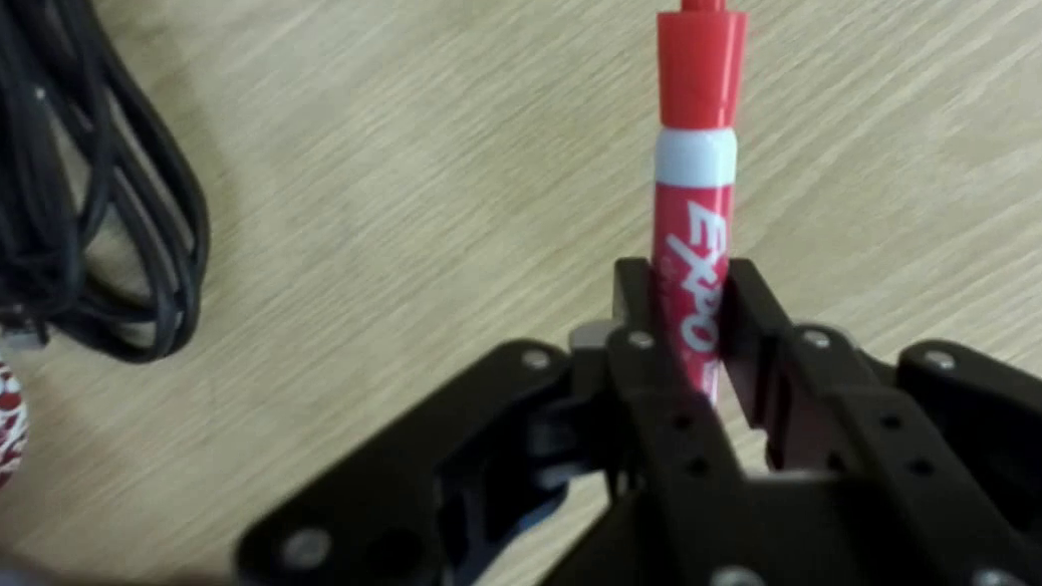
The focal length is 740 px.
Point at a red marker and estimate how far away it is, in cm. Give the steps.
Location: (701, 30)
Endpoints: (657, 188), (731, 193)
Apparent size = sqrt((731 - 657)**2 + (193 - 188)**2) = 74 px
Actual size ~ 1.5 cm
Distance from the camera = focal length * actual size / apparent size = 740 * 1.5 / 74 = 15.0 cm
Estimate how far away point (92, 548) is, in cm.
28.1
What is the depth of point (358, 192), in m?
0.249
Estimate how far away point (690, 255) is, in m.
0.152
